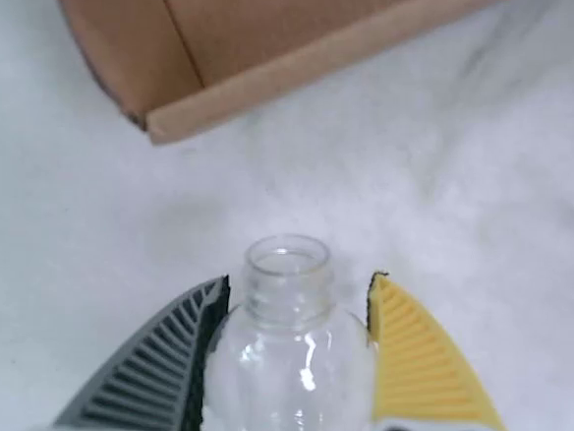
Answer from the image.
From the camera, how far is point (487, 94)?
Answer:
Point (487, 94) sits about 12.2 cm away.
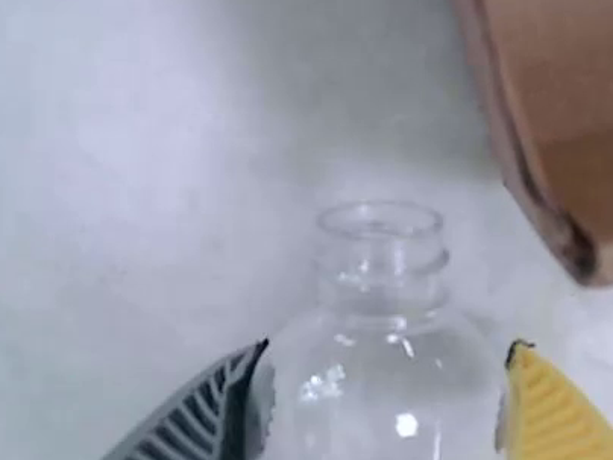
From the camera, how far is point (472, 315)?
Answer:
Point (472, 315) sits about 12.4 cm away.
